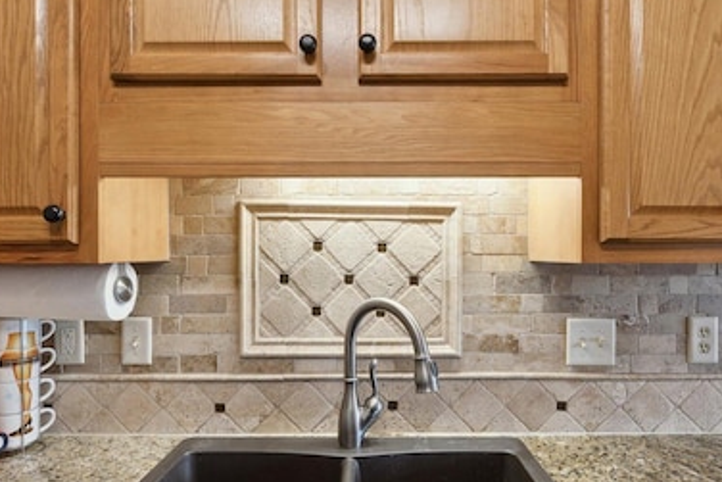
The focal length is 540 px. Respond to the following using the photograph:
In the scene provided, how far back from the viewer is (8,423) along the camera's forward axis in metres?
1.15

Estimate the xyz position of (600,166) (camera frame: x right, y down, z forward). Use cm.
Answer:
(44, -13, 100)

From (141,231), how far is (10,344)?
1.23 ft

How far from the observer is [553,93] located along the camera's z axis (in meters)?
1.01

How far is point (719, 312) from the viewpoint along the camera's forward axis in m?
1.28

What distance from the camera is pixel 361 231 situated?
1.30m

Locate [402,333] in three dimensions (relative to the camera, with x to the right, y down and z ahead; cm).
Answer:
(10, 22, 128)

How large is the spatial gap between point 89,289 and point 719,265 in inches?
55.8

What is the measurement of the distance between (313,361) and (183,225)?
17.9 inches

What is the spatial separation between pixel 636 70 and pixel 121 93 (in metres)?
0.94

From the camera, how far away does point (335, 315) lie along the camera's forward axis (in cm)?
129

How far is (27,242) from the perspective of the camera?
1.01 m

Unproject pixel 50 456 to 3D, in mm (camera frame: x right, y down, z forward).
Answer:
(-679, 474, 1167)

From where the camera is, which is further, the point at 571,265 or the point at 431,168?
the point at 571,265

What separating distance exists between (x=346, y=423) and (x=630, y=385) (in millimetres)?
694

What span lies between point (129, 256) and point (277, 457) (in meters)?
0.52

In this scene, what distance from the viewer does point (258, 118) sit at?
1012 mm

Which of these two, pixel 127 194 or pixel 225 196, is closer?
pixel 127 194

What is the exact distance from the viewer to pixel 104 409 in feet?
4.24

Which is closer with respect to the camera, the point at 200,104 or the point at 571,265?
the point at 200,104

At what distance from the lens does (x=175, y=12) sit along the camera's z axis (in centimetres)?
102
